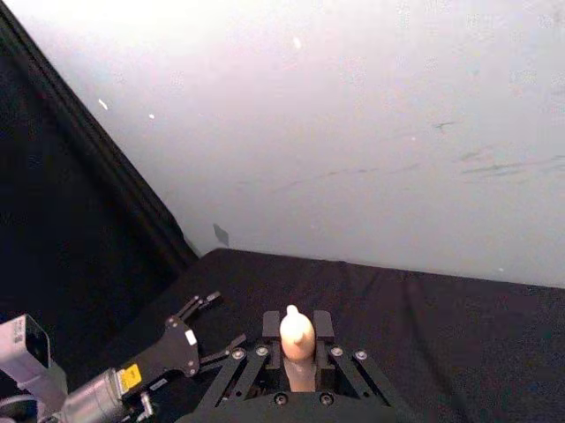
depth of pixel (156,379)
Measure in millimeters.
The camera is 385 mm from pixel (156,379).
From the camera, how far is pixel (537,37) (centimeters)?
27 cm, roughly.
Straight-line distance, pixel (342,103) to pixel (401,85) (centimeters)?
8 cm
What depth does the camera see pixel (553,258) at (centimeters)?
Somewhere near 38 cm.
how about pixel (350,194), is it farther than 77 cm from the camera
no
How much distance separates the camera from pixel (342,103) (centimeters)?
42 cm from the camera.
